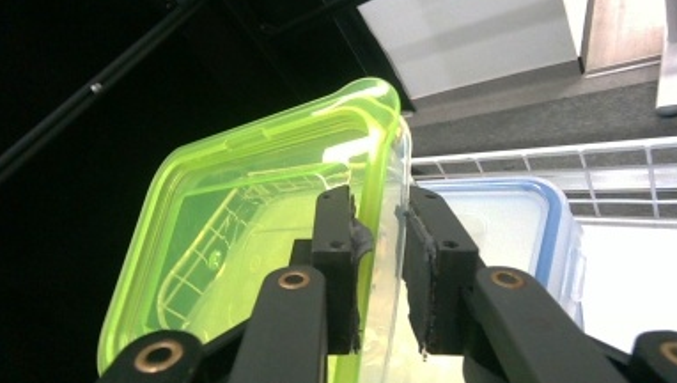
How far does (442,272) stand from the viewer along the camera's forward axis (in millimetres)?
78

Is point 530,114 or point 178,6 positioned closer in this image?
point 178,6

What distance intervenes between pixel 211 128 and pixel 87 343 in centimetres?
70.2

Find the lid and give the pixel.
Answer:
[234,242]

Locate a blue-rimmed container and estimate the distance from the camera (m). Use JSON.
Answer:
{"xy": [518, 224], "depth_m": 0.152}

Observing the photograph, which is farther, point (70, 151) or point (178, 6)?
point (178, 6)

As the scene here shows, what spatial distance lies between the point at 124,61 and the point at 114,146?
0.235 m

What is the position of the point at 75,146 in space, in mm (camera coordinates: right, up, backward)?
(-673, 116, -989)

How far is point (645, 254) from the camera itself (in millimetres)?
180

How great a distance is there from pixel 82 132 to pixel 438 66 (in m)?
1.445

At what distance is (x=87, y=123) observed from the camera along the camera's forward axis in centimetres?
100.9

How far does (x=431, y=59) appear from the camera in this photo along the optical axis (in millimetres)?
1777

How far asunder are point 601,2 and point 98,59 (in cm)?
202.5

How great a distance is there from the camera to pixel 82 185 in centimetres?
100.4

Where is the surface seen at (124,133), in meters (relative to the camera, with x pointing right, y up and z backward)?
(-0.593, 0.160, -1.075)

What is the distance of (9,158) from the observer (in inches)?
35.14

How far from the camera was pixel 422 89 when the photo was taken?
1931mm

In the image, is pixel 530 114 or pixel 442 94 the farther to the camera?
pixel 442 94

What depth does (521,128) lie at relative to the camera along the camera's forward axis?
1.521 meters
